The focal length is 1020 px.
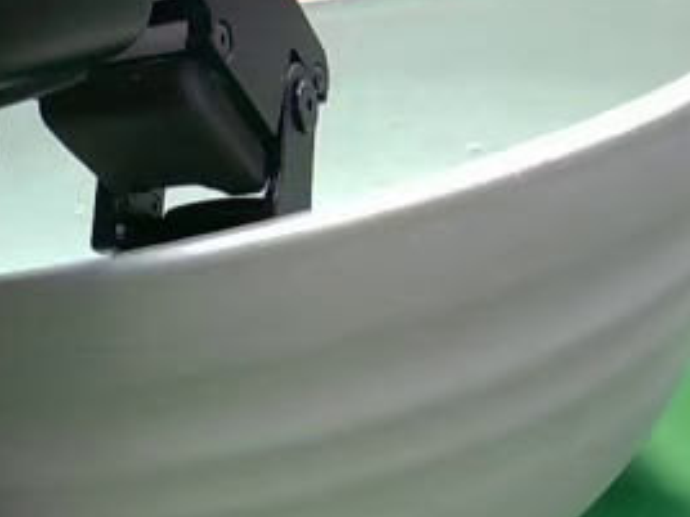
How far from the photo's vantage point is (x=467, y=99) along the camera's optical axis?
30.0 cm

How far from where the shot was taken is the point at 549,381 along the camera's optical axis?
0.456 feet

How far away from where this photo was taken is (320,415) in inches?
4.80

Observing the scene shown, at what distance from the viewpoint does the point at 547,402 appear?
141mm

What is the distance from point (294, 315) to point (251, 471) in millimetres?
24

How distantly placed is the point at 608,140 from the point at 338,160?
0.640ft

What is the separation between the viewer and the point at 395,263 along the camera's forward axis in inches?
4.47

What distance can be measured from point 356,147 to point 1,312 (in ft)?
0.703

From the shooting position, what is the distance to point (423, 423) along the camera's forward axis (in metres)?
0.130

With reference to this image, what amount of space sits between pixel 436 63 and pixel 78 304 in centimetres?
21.6

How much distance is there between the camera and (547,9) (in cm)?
28.3

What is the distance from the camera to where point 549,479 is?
0.155m

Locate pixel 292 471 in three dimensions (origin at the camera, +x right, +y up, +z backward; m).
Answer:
(-0.007, -0.027, -0.126)

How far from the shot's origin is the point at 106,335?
109 mm

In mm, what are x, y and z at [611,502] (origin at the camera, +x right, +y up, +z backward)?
(56, -53, -225)

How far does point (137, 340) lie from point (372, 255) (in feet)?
0.090

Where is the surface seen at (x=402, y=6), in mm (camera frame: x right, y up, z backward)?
(16, 75, -311)
